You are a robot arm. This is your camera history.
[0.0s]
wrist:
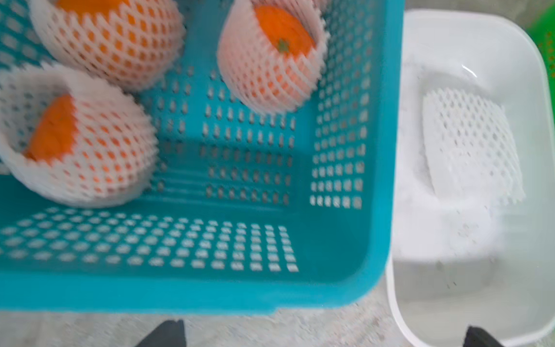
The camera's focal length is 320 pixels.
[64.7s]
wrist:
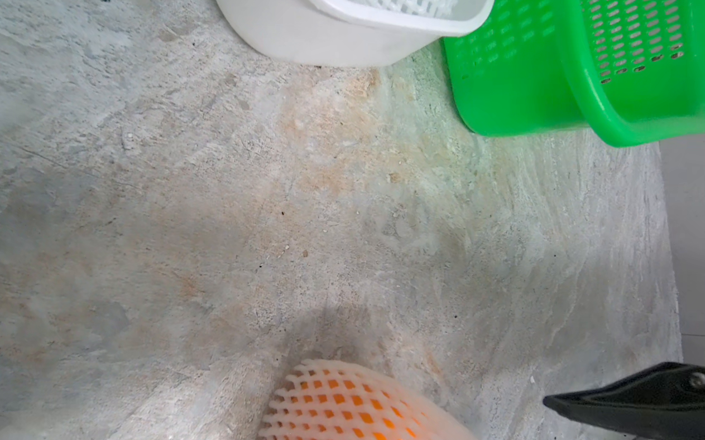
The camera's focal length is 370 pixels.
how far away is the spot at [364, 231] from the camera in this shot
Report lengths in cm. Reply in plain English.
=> Around 23.4 cm.
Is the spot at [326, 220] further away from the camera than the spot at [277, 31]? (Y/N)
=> Y
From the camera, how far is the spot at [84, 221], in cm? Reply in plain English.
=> 13.8 cm or so.
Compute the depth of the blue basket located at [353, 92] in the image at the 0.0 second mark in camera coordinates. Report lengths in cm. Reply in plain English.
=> Looks like 21.2 cm.
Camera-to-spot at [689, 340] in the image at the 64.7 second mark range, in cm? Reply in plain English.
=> It's about 62.9 cm away.
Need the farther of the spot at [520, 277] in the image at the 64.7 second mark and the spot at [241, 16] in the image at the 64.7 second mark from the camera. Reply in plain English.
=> The spot at [520, 277] in the image at the 64.7 second mark is further.
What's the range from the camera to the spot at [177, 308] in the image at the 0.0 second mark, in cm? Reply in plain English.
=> Somewhere near 16.7 cm.
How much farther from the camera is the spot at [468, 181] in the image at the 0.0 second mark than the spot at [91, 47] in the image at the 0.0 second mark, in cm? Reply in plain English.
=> It's 6.3 cm deeper.
